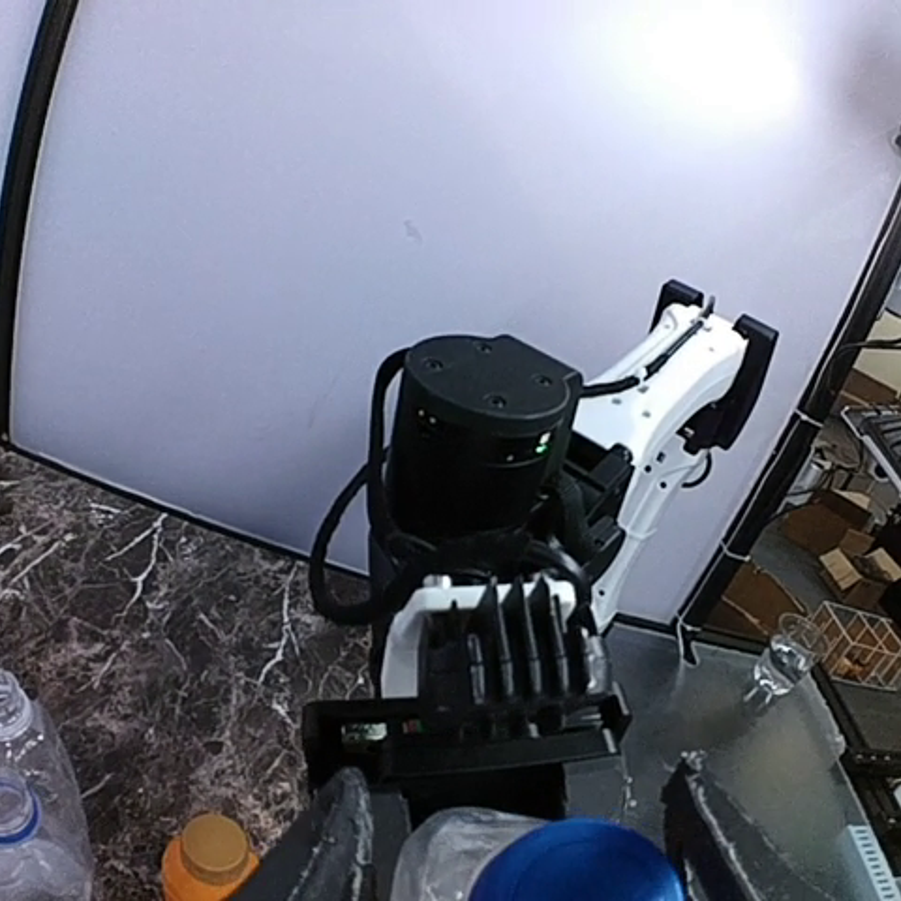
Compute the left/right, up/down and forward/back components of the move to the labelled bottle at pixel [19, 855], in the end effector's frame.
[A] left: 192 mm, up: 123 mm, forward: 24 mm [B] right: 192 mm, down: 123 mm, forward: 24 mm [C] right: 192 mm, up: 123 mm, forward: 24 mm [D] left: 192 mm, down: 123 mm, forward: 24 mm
D
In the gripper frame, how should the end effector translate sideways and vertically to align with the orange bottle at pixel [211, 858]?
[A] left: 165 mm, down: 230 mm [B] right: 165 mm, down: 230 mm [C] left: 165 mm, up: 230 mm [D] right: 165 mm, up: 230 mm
A
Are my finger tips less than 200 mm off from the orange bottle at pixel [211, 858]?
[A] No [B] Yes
A
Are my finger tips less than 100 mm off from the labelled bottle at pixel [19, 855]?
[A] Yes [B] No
B
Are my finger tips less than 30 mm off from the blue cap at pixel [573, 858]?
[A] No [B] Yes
B
